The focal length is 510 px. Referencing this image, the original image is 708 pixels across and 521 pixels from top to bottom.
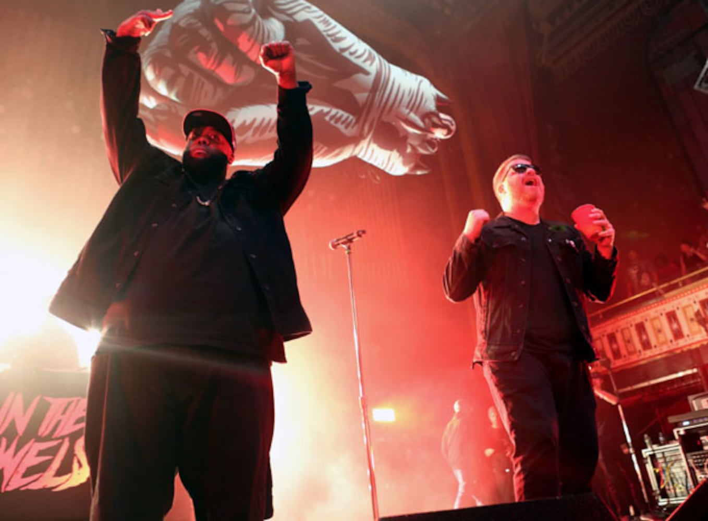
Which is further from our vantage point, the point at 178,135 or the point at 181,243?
the point at 178,135

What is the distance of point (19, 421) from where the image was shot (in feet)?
9.88

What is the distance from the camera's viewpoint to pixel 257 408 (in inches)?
42.1

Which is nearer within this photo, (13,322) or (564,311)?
(564,311)

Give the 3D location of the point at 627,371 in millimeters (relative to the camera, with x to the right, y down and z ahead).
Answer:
(4619, 1877, 8570)

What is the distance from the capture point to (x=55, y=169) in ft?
17.0

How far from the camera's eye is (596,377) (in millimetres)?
7285

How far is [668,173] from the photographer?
27.4 feet

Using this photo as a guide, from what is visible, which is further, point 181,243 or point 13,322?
point 13,322

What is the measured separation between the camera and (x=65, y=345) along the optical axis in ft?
11.9

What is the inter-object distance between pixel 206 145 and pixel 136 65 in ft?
0.88

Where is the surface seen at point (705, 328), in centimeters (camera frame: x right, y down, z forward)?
(509, 99, 736)

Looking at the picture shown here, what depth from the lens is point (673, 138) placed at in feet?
27.0

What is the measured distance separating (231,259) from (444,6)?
8.55 metres

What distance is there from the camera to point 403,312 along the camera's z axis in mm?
8055

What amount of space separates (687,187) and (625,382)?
3342 millimetres

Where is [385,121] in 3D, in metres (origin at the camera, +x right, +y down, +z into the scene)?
(0.42, -1.88, 6.84)

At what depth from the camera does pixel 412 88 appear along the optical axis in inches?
287

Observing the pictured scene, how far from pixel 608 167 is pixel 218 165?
9106 millimetres

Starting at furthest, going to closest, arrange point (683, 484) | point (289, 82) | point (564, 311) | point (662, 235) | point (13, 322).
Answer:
point (662, 235) > point (683, 484) > point (13, 322) > point (564, 311) > point (289, 82)

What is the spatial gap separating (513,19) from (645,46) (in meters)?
2.24

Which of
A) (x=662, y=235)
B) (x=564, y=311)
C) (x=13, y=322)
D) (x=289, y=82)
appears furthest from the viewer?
(x=662, y=235)

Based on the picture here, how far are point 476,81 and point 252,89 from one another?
13.7 ft
